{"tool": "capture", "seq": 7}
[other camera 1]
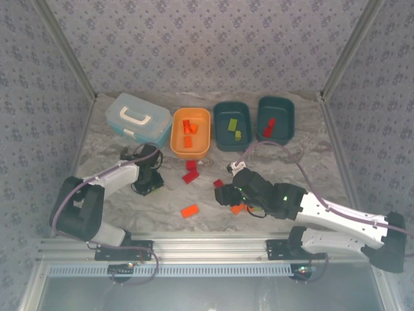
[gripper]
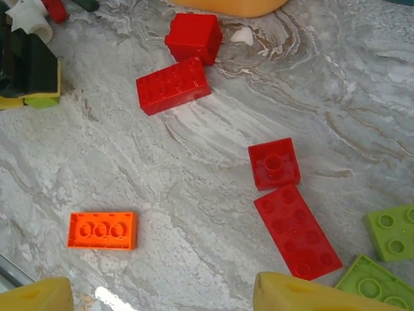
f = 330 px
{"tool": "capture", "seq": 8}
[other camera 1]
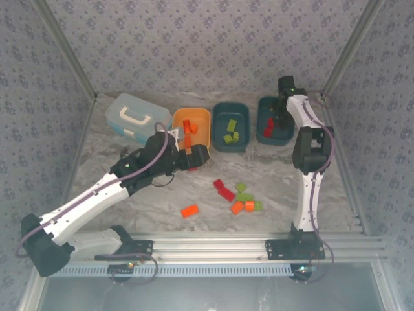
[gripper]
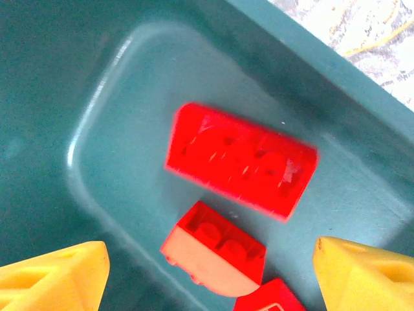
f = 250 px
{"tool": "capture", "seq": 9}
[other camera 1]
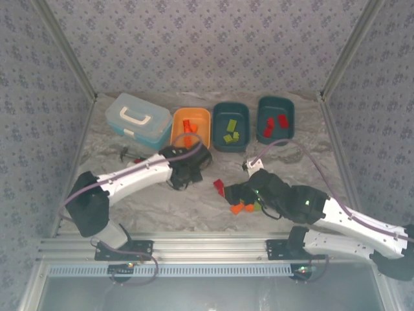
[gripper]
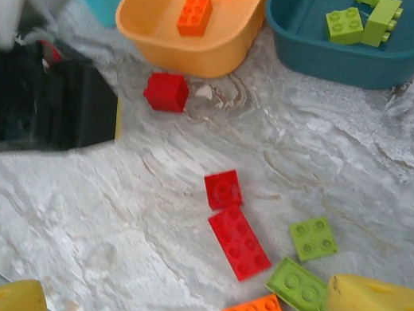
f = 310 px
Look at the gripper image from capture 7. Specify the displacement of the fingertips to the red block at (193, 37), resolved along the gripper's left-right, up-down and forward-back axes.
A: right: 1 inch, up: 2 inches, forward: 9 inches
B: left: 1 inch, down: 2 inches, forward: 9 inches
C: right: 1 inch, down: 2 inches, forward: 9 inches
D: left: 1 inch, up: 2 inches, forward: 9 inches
A
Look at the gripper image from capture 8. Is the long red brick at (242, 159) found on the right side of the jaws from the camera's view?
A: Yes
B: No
A
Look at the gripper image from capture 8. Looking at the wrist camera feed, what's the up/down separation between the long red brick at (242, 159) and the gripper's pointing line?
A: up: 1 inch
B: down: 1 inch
A
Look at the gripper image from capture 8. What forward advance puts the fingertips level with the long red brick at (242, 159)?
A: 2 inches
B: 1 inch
B
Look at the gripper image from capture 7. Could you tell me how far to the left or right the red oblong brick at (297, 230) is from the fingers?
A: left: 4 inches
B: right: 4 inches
B
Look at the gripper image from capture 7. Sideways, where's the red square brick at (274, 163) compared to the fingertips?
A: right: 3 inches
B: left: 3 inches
A
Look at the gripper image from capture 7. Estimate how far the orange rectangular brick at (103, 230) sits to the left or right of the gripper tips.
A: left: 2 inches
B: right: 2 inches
A
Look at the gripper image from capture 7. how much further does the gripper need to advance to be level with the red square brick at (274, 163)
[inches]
6 inches.
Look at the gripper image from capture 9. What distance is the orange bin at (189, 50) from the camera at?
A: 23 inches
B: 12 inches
B
